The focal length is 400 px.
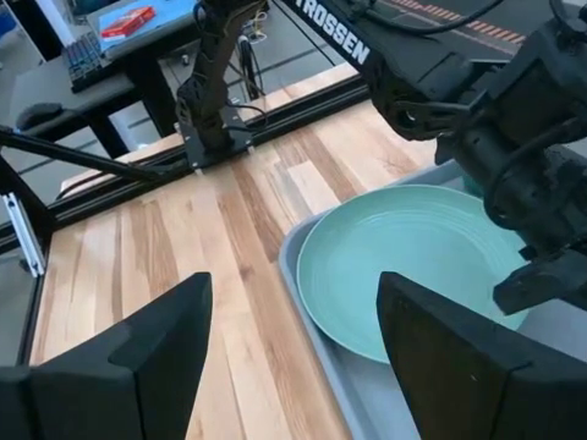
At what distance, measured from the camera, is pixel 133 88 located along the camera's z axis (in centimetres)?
108.4

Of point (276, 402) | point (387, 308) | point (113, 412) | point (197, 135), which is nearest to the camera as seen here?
point (113, 412)

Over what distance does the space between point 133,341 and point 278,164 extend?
26.60 inches

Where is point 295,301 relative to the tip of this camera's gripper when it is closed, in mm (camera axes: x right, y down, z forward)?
(0, 80, 374)

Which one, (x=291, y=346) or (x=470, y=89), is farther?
(x=291, y=346)

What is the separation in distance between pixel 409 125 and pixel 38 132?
1.015 m

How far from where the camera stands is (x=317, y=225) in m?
0.538

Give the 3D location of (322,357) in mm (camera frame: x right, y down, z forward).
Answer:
(29, 147, 425)

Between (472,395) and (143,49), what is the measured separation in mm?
1168

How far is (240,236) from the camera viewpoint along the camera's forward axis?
2.032ft

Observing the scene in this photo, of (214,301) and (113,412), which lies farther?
(214,301)

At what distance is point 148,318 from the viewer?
0.076 metres

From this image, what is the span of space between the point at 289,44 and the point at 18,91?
107.62 inches

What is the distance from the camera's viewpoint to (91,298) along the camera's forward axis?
596mm

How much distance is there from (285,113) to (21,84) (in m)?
1.135

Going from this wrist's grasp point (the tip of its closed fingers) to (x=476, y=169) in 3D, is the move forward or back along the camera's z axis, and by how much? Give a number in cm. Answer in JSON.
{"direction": "forward", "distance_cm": 21.8}

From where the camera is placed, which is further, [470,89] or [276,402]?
[276,402]

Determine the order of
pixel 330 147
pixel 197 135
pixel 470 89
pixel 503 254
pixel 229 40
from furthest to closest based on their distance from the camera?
pixel 197 135 → pixel 330 147 → pixel 229 40 → pixel 503 254 → pixel 470 89

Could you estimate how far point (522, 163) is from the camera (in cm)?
30.2

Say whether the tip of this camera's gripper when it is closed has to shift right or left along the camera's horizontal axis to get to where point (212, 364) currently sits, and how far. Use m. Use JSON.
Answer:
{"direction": "left", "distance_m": 0.100}

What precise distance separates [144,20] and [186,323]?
123.0cm

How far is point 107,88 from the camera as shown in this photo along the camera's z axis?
1.088m

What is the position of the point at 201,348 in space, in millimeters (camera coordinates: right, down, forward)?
(-23, 31, 95)

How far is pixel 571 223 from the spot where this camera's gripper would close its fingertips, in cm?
25.9

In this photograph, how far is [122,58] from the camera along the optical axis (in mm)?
1029

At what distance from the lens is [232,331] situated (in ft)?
1.627

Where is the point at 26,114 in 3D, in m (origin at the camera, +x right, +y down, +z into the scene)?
(-0.721, -0.286, 1.004)
